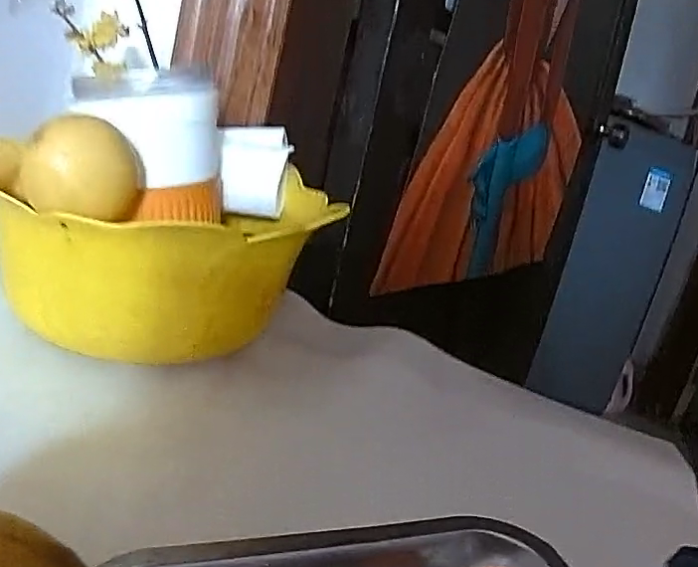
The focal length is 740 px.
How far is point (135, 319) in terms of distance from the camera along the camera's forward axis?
365mm

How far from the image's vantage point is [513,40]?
0.93 meters

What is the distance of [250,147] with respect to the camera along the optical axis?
45.0 centimetres

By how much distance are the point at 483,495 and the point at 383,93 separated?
48.5 centimetres

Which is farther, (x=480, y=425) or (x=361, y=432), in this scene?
(x=480, y=425)

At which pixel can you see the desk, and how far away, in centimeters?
(270,447), 35.7 centimeters

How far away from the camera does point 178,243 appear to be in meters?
0.34

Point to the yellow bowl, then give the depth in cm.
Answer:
[150, 285], 35.3 cm

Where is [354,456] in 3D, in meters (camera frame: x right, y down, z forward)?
(0.003, 0.087, 0.367)

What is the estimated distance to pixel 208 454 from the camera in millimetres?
338

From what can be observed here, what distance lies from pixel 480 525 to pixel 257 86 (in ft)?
1.10

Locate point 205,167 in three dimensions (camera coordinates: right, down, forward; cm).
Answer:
(-7.6, -6.4, 39.2)

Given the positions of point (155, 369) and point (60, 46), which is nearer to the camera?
point (155, 369)

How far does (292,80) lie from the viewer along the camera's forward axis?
21.76 inches

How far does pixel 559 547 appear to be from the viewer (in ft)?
1.11

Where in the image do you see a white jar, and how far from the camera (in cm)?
[171, 131], 36.9 cm

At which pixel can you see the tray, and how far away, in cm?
(321,556), 26.9 cm

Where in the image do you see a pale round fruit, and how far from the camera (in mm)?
(82, 172), 316 mm

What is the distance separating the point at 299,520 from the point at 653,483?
248 millimetres

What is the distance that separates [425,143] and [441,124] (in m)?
0.04

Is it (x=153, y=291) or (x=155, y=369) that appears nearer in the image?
(x=153, y=291)

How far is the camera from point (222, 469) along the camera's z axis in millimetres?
329
